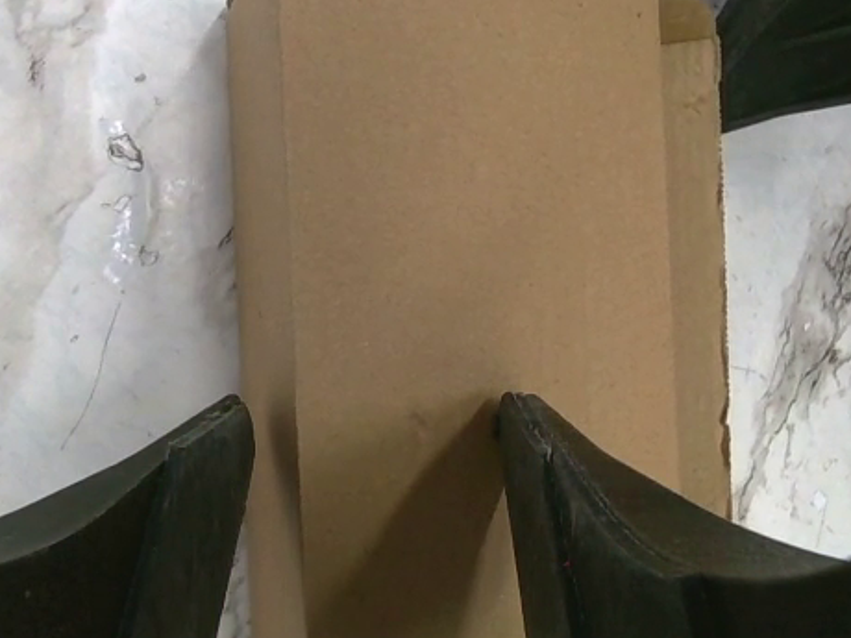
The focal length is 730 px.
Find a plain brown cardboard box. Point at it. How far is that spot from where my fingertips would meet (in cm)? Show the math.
Where the fingertips would meet: pixel (374, 410), depth ≈ 14.9 cm
Plain brown cardboard box: pixel (474, 139), depth ≈ 14.6 cm
Ahead = object depth - fingertip depth = 14.6 - 14.9 = -0.3 cm
Right of the fingertips ≈ 2.0 cm
Down from the fingertips ≈ -5.5 cm
Straight-line distance = √(ahead² + right² + down²) = √((-0.3)² + 2.0² + (-5.5)²) = 5.9 cm
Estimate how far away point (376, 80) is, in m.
0.138
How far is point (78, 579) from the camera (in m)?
0.071
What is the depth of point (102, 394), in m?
0.166
